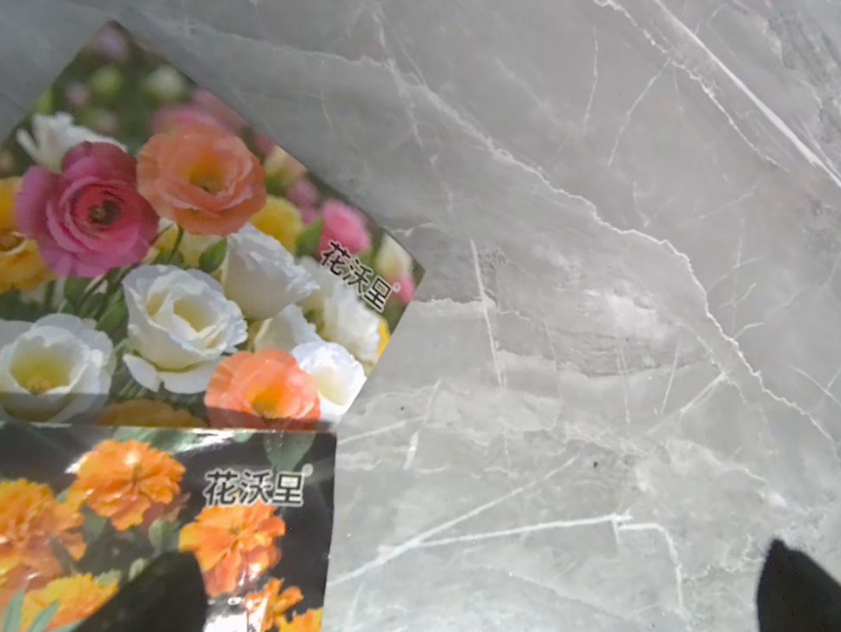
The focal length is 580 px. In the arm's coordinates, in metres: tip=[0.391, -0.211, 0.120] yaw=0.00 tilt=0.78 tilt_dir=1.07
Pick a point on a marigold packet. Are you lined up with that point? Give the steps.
Marigold packet: at (73, 583)
Going straight down, the gripper lands at: (355, 477)
Error right in the picture ~ -0.073 m
Error up in the picture ~ -0.018 m
Picture right, in the arm's axes = (cos(yaw), sin(yaw)) = (cos(0.00), sin(0.00)) = (1.000, 0.000)
Picture up, in the arm's axes = (-sin(yaw), cos(yaw)) = (0.000, 1.000)
Move = error right * picture right + error up * picture up = -0.073 * (1.000, 0.000) + (-0.018) * (0.000, 1.000) = (-0.073, -0.018) m
New position = tip + move = (0.391, -0.211) + (-0.073, -0.018) = (0.318, -0.229) m
Length of the move = sqrt((-0.073)**2 + (-0.018)**2) = 0.075 m
Lined up (within 0.02 m)? 0.075 >= 0.02, so no
